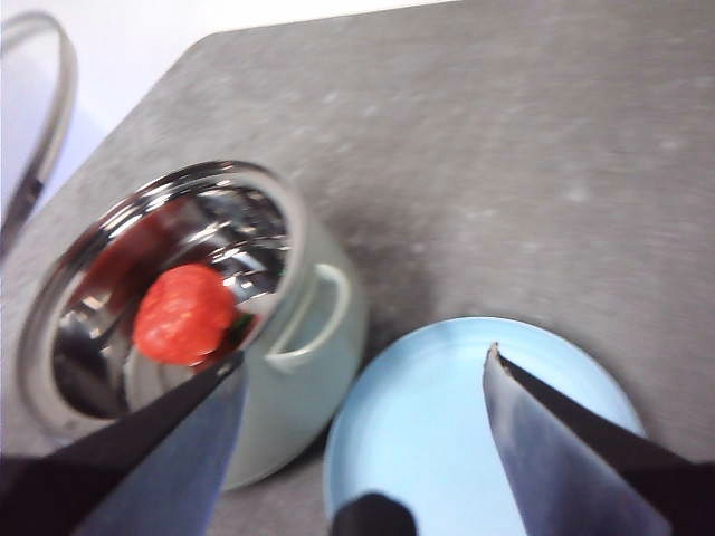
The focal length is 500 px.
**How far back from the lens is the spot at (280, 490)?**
380mm

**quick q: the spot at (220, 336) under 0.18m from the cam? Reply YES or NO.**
NO

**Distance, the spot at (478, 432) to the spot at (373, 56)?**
538mm

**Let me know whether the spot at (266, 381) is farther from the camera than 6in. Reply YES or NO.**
YES

